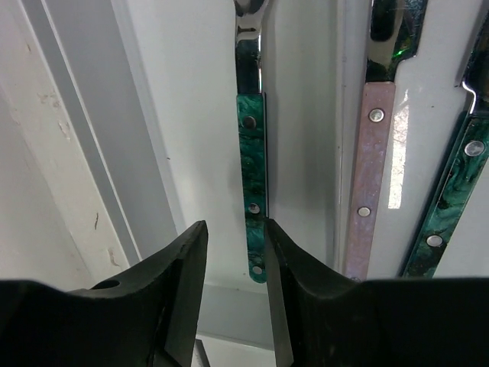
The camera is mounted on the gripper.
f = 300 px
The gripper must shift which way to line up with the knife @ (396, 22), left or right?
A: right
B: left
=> A: right
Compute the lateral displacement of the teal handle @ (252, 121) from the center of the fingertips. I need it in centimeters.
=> 0.8 centimetres to the right
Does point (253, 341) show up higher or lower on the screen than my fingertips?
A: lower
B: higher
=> A: lower
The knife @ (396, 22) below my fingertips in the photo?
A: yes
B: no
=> B: no
